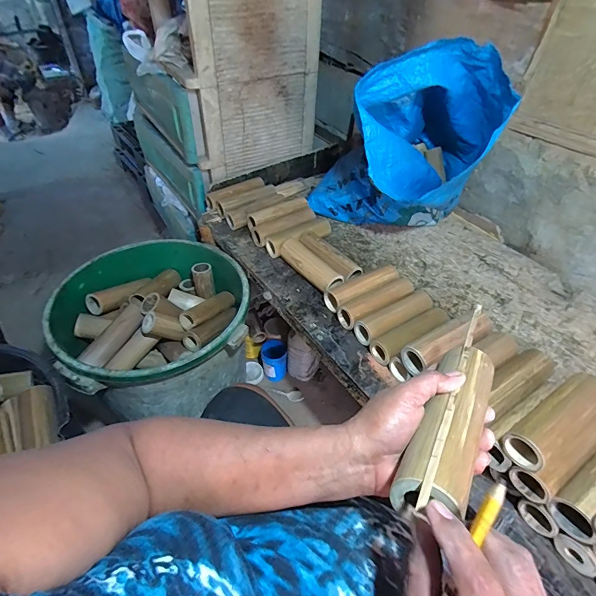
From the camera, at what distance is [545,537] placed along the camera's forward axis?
0.502 m

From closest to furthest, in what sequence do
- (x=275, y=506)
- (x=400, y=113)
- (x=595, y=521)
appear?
1. (x=275, y=506)
2. (x=595, y=521)
3. (x=400, y=113)

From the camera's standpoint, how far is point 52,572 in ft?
0.651

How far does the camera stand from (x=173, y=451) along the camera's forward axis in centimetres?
33.2

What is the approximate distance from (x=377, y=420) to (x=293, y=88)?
104.3cm

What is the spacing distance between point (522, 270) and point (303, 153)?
29.49 inches

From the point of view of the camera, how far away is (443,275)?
0.919m

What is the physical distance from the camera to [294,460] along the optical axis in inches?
12.44

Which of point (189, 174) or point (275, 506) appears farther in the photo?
point (189, 174)

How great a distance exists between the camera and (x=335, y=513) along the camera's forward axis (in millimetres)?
338

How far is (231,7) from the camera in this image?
848mm

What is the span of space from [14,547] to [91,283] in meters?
0.866

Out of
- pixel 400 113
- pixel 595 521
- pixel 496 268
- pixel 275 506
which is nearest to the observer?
pixel 275 506

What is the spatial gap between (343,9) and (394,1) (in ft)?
0.761

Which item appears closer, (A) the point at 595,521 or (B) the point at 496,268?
(A) the point at 595,521

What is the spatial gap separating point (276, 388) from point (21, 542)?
3.706 ft

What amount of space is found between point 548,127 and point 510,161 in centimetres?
10.6

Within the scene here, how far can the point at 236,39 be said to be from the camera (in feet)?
2.945

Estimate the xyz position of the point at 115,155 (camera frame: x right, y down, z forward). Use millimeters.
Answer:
(-1249, -975, 2486)

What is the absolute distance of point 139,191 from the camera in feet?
6.848

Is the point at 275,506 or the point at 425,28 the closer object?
the point at 275,506

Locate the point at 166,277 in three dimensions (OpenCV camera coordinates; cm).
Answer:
(-37.1, -5.7, 102.5)

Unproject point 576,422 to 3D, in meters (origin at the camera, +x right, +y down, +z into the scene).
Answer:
(0.370, 0.165, 0.483)
